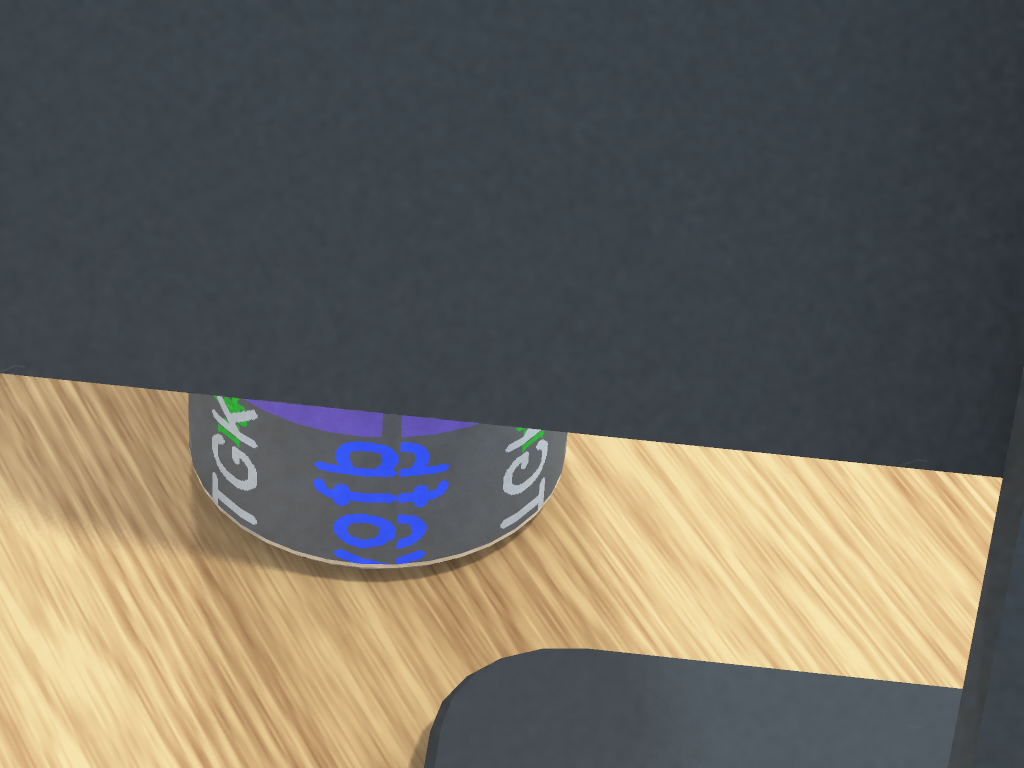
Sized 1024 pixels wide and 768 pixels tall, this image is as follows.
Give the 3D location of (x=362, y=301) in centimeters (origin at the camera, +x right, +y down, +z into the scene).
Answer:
(-2.0, -1.1, 45.6)

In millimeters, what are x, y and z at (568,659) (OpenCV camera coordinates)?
(10, 50, 609)

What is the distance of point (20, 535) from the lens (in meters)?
0.642

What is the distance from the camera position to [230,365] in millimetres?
465

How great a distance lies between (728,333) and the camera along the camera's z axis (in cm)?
45.3

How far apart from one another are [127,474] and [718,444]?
0.219 metres

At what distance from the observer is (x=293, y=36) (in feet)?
1.410

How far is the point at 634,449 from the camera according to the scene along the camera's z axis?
0.671 m

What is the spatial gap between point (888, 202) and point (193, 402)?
0.768 feet

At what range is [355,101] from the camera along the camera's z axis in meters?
0.435

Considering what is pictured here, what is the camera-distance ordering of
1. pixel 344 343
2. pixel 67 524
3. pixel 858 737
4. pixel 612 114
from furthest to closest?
pixel 67 524 > pixel 858 737 > pixel 344 343 > pixel 612 114

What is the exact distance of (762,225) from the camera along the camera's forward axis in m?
0.441

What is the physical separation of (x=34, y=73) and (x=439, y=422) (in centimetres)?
18.9

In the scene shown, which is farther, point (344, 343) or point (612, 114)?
point (344, 343)

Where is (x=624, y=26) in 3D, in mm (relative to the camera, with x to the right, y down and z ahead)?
(14, -45, 424)

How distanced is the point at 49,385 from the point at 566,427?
0.234 metres

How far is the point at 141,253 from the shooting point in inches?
17.89

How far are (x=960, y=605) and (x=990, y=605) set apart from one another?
0.181 meters

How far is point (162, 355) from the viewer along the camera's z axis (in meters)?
0.465

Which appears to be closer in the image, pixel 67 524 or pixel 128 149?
pixel 128 149

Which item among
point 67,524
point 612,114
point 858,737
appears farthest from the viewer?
point 67,524

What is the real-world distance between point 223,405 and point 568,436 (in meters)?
0.080
